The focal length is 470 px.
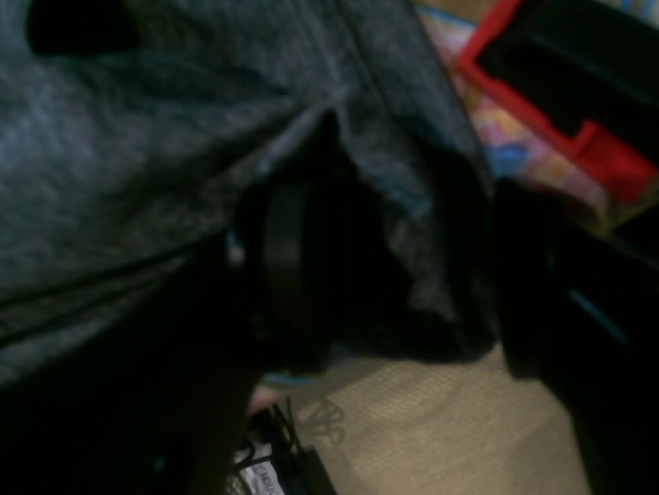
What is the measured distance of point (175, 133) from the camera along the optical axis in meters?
0.101

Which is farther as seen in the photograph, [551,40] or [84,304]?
[84,304]

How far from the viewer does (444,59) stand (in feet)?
0.336

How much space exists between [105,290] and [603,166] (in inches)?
4.46

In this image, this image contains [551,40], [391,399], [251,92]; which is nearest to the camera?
[551,40]

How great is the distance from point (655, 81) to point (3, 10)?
130mm

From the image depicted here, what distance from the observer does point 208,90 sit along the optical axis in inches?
4.09

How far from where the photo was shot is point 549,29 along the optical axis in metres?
0.083

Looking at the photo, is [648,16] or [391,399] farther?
[391,399]

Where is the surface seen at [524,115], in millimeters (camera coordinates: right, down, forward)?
(44, -30, 101)

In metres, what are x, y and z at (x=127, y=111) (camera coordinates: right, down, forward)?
(-0.039, -0.027, 0.102)

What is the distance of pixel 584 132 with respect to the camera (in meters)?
0.095

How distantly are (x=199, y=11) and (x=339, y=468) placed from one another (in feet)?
2.660

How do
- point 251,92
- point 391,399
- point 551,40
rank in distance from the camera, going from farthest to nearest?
point 391,399 → point 251,92 → point 551,40

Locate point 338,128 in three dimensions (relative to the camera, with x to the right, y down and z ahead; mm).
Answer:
(2, -25, 99)

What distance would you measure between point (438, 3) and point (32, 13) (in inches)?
3.42

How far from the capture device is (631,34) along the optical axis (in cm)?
7.6

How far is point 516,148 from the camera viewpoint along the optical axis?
0.345 feet

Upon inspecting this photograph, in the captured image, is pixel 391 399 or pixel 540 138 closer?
pixel 540 138

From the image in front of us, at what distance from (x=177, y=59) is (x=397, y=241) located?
0.198 feet

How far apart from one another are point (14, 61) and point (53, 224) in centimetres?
3.5

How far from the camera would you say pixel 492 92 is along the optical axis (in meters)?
0.101

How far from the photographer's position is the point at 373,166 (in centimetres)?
9.5
